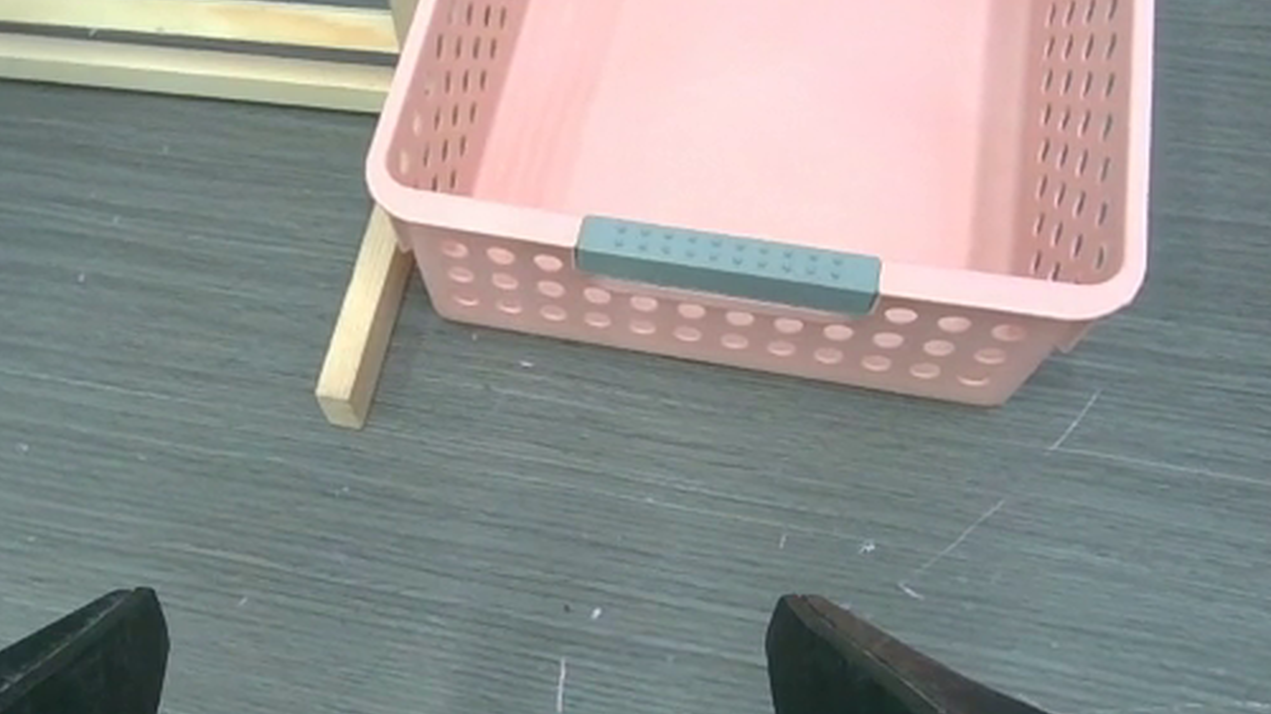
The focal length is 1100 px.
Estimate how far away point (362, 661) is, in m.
0.345
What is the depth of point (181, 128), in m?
0.435
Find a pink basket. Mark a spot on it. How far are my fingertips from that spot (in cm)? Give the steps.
Where the fingertips would meet: pixel (457, 619), depth ≈ 14.9 cm
Pink basket: pixel (766, 135), depth ≈ 40.2 cm
Forward = object depth − fingertip depth = 40.2 − 14.9 = 25.3 cm
Right of the fingertips ≈ 10.8 cm
Down from the fingertips ≈ -14.7 cm
Distance = √(forward² + right² + down²) = √(25.3² + 10.8² + (-14.7)²) = 31.2 cm
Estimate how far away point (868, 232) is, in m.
0.382
